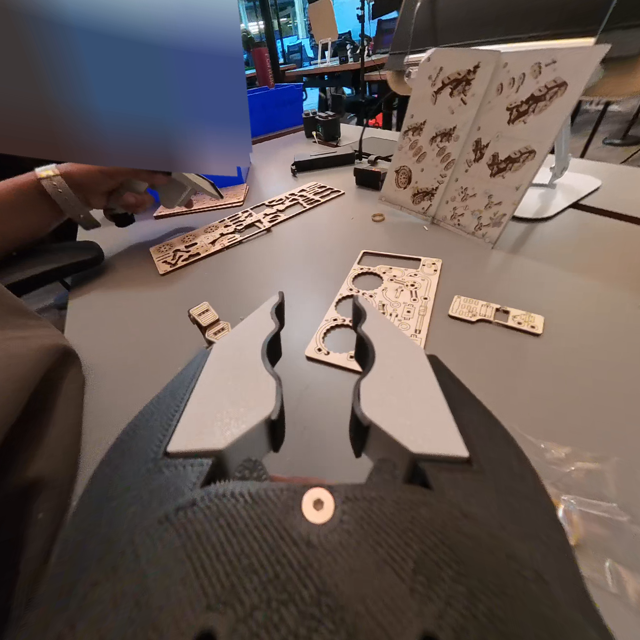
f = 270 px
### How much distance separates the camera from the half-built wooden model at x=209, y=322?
7.9 inches

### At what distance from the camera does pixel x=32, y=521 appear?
6.0 inches

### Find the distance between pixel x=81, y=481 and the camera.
7.0 inches

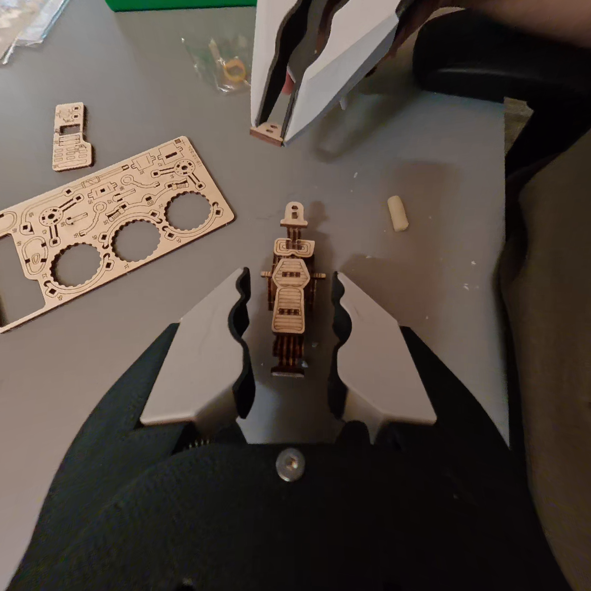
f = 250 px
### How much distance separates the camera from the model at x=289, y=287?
4.8 inches

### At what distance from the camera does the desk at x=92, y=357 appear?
6.1 inches

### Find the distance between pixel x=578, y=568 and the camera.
4.5 inches

